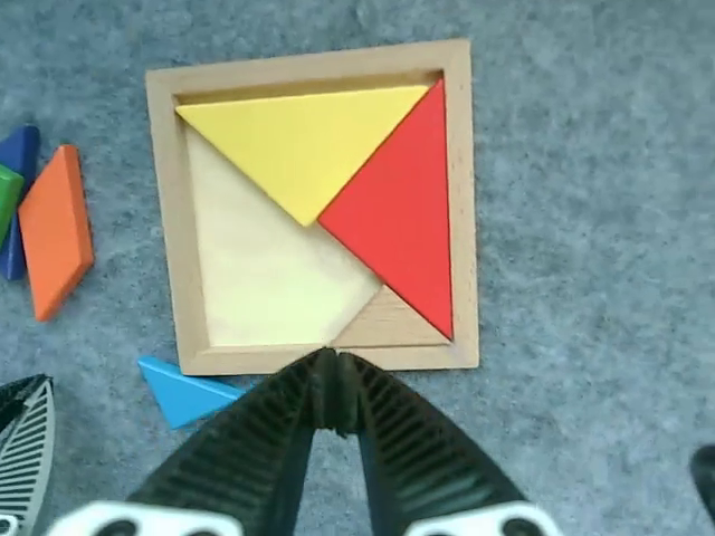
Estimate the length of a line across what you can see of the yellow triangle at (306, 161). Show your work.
Physical size ≈ 4.5 cm
Edges: (301, 95), (312, 223)
Size in pixels = sqrt((312 - 301)^2 + (223 - 95)^2) = 128 px
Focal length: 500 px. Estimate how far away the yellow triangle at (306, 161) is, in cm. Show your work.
Depth = focal length * physical size / size in pixels = 500 * 4.5 / 128 = 17.6 cm
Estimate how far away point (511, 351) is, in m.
0.19
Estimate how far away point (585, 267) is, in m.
0.18
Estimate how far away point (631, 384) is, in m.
0.19
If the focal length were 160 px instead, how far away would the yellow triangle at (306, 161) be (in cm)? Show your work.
Depth = focal length * physical size / size in pixels = 160 * 4.5 / 128 = 5.6 cm
